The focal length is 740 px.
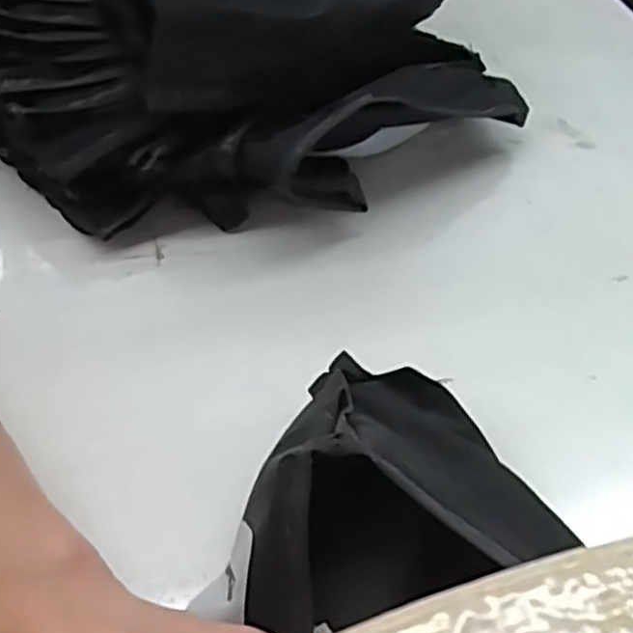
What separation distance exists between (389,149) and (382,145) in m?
0.012

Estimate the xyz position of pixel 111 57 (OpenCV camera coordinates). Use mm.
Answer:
(-110, -139, 380)

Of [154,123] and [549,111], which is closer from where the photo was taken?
[154,123]

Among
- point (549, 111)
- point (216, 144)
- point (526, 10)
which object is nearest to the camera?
point (216, 144)

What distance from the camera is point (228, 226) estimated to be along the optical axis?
39.5 cm

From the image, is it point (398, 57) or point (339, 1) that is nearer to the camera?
point (339, 1)

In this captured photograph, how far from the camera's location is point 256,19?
34.0cm

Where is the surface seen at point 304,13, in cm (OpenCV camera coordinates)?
(-0.6, -14.7, 34.4)

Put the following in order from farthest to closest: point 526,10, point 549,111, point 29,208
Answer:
point 526,10, point 549,111, point 29,208

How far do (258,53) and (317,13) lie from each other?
0.036m

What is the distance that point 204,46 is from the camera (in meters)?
0.337

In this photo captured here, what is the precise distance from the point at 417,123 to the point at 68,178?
7.64 inches

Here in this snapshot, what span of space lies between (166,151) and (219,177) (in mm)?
29

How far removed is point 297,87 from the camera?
373 millimetres

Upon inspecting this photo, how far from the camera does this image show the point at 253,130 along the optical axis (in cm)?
36.8

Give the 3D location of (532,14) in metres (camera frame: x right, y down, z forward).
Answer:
(0.157, -0.220, 0.526)

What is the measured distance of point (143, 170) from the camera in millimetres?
360

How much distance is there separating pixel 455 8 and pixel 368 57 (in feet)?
0.555

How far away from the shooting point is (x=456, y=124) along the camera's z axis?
43.1 centimetres

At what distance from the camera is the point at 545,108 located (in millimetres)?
454

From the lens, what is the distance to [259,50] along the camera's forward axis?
34.2 cm

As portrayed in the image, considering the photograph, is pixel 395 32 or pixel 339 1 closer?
pixel 339 1

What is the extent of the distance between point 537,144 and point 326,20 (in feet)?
0.525
